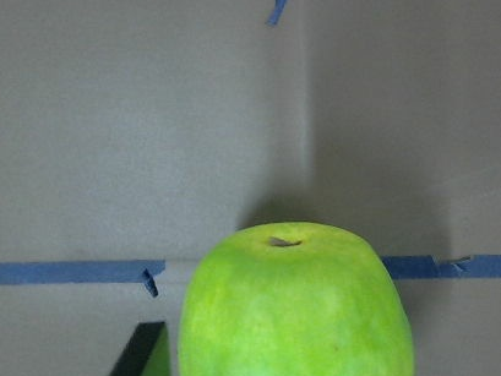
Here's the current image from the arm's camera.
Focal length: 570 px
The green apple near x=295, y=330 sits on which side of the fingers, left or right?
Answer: left
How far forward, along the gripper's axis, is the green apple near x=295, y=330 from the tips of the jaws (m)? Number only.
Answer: 0.005
